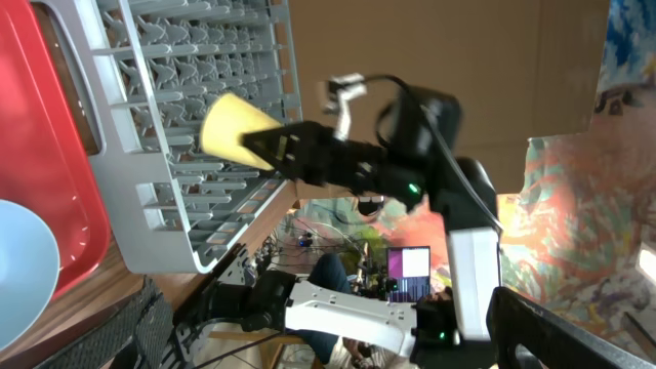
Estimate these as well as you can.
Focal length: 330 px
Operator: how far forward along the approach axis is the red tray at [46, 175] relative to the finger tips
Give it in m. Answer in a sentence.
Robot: Measured along the approach axis, the fingertips are short of the red tray at [46, 175] by 0.220m.
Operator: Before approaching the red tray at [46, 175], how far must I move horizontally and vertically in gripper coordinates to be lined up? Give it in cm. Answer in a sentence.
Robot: In the tool frame, pointing the fingers straight at the red tray at [46, 175] calls for a shift of 27.4cm left and 6.0cm down.
